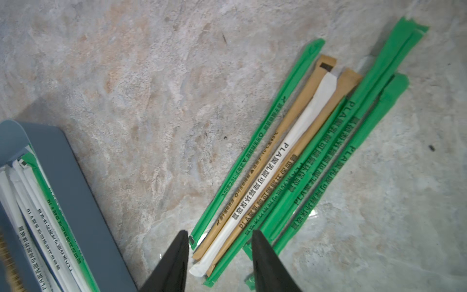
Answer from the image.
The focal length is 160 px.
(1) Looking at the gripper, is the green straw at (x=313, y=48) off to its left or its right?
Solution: right
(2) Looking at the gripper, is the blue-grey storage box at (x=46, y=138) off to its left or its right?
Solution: left
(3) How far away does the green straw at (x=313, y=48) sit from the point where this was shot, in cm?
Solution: 14.5 cm
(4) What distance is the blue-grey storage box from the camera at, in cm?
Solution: 19.0 cm
